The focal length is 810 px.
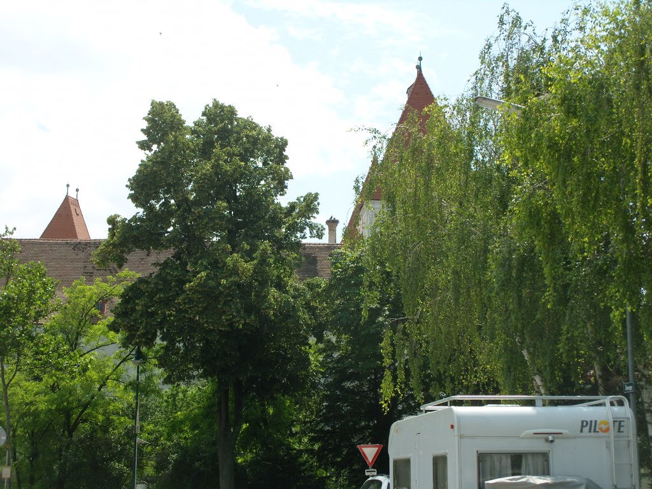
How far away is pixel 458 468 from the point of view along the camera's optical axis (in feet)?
29.9

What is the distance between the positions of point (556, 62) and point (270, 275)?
18537mm

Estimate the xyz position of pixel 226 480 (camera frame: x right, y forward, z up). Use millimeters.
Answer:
(-3869, 31828, -9219)

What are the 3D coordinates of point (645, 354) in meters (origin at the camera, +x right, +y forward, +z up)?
(5.72, 14.57, -1.98)

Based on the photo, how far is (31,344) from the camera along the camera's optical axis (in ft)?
94.8

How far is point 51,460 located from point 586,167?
2950cm

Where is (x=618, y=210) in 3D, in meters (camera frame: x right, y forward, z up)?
(3.83, 10.66, 0.45)

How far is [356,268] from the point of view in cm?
3403

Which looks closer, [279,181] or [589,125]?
[589,125]

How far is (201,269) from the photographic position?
28562mm

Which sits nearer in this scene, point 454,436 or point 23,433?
point 454,436

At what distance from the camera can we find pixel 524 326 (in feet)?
49.8

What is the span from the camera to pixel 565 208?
11117 millimetres

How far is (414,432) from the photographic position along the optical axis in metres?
11.0

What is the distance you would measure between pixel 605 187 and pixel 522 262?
4.32 meters

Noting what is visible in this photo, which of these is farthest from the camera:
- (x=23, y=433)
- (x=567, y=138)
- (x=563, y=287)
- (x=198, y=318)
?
(x=23, y=433)

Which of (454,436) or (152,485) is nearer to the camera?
(454,436)

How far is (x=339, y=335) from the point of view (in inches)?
1321

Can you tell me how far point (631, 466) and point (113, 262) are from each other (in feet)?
81.3

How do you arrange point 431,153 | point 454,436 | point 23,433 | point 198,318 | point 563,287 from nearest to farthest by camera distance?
point 454,436
point 563,287
point 431,153
point 198,318
point 23,433

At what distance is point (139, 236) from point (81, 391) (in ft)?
26.7

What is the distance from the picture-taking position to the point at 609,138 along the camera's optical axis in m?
10.8

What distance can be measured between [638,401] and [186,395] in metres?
23.0
